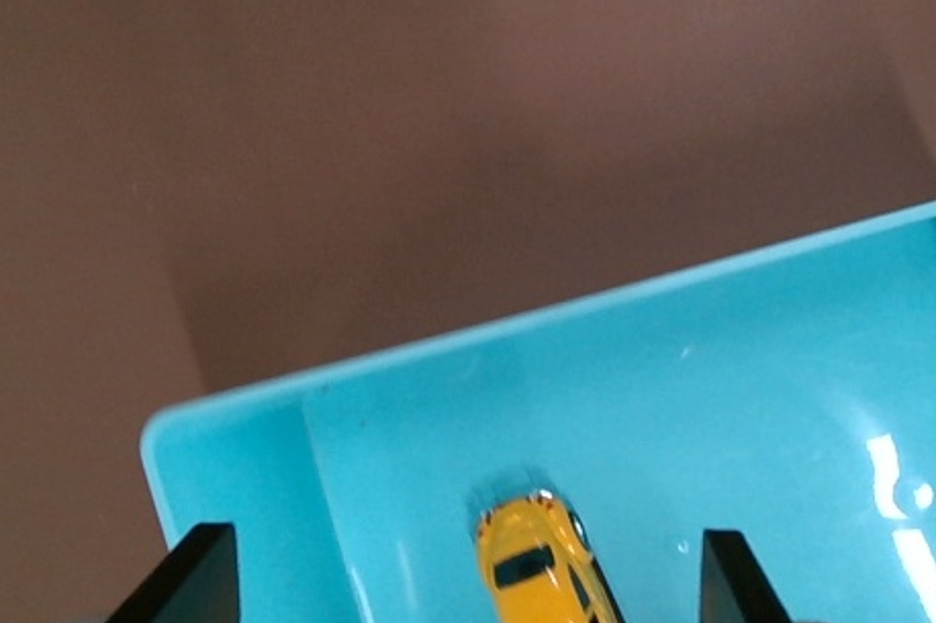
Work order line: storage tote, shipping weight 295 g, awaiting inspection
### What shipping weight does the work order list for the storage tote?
The work order lists a shipping weight of 295 g.

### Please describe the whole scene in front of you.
A glossy blue tray with a rounded corner sits on a plain brown surface. Inside it is a small yellow toy car, partly cut off by the bottom of the view. Two dark gripper fingers show at the bottom edge, one on either side of the car.

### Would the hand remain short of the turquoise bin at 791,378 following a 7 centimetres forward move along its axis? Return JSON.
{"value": true}

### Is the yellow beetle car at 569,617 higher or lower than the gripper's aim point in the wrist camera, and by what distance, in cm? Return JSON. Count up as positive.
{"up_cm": -10.1}

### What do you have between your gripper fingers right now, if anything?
Nothing; the gripper is open.

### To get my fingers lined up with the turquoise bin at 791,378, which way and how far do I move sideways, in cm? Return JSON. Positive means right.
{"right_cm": 12.3}

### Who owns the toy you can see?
Can't tell from the photo.

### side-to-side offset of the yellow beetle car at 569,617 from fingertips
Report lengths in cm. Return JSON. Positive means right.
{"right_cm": 2.9}

